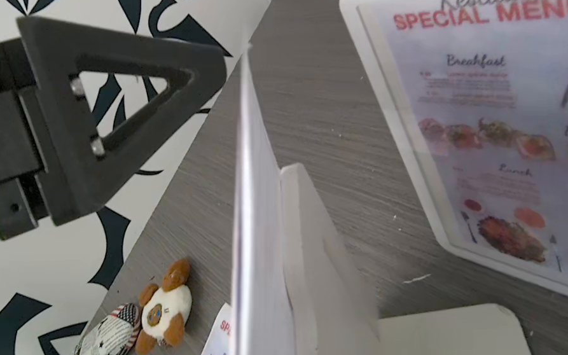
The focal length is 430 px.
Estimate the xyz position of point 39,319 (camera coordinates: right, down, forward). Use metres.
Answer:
(-0.387, 0.206, 0.659)

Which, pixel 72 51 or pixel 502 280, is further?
pixel 502 280

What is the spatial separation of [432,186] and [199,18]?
548 millimetres

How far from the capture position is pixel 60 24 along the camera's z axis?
13.8cm

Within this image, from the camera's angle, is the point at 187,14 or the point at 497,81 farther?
the point at 187,14

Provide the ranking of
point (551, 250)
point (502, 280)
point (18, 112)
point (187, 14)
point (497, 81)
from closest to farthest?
point (18, 112) < point (497, 81) < point (551, 250) < point (502, 280) < point (187, 14)

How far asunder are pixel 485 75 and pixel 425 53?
30 mm

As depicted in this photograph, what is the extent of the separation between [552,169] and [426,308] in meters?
0.162

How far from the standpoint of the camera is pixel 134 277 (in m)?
0.620

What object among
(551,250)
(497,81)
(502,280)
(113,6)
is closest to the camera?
(497,81)

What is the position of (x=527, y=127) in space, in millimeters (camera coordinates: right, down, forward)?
(116, -23, 215)

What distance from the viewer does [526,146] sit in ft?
0.734

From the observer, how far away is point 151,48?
158 millimetres

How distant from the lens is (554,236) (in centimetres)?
26.1

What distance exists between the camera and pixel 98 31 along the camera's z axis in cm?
14.5

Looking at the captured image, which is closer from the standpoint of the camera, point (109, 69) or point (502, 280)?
point (109, 69)

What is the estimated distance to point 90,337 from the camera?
56.2cm

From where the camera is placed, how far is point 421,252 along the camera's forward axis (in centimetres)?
37.1

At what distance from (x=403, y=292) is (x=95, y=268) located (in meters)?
0.531

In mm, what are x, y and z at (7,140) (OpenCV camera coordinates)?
(-94, -12, 138)

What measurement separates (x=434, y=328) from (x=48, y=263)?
1.873 ft

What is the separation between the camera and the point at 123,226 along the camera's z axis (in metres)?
0.711

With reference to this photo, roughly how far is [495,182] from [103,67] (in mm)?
220
